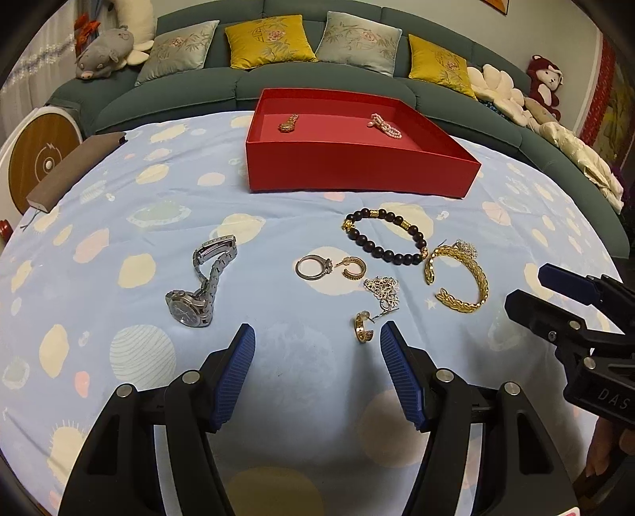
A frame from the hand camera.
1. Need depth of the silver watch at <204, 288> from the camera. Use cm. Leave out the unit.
14.2
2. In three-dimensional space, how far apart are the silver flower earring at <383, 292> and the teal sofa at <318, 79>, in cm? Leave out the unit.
91.5
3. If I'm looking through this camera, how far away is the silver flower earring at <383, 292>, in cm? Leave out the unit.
16.0
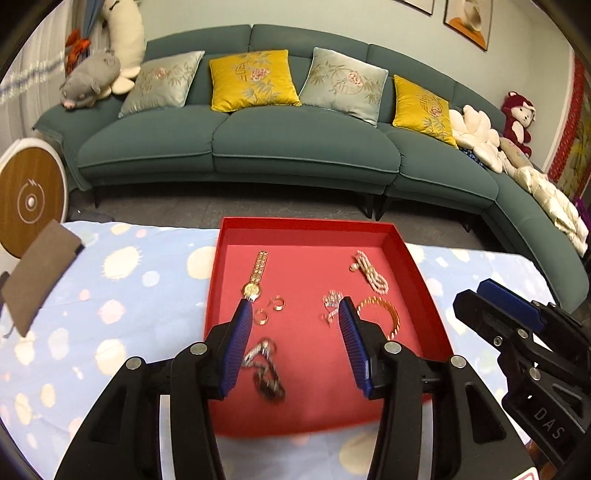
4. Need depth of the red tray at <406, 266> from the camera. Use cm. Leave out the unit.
27.8
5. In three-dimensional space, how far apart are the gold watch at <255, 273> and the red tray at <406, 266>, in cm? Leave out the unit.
19.6
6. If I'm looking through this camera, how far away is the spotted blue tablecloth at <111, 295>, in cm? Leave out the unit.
21.9
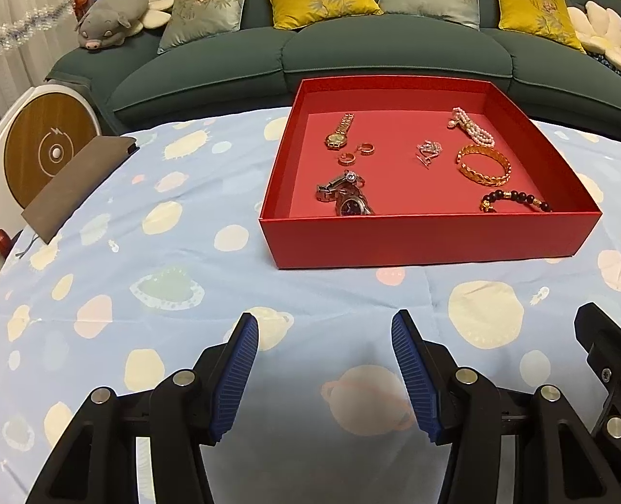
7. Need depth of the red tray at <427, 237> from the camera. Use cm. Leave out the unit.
17.0
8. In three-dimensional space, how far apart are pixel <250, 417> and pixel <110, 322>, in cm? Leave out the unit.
13.9
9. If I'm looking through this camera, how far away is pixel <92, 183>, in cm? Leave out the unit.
33.3
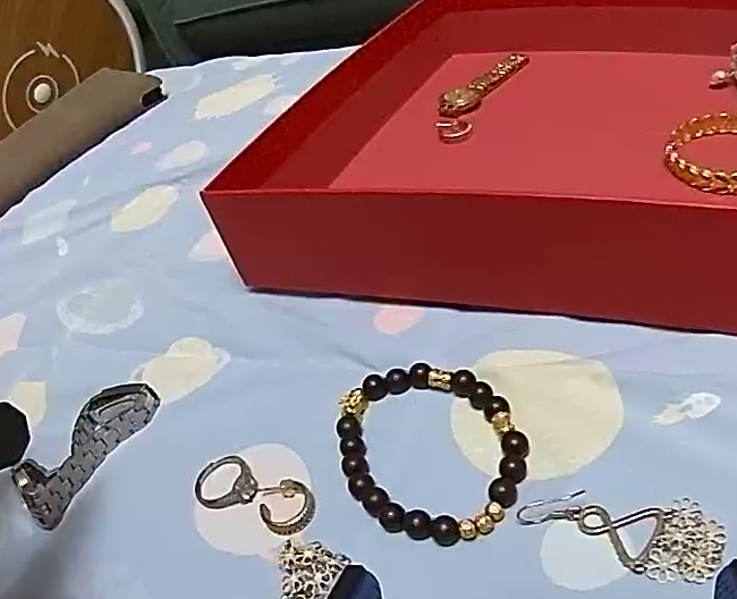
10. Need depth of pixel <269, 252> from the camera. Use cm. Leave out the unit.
27.4
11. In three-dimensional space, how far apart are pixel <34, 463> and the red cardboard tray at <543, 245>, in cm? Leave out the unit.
20.6
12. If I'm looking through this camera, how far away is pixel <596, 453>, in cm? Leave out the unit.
18.5
